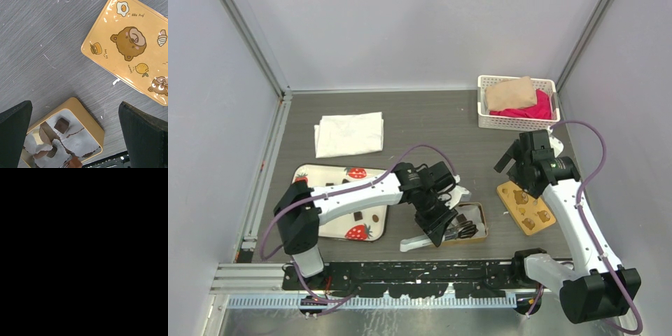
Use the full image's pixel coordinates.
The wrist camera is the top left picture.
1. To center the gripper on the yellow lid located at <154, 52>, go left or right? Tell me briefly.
Right, judging by the image.
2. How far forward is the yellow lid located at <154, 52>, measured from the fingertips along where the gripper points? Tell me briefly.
Around 0.117 m to go.
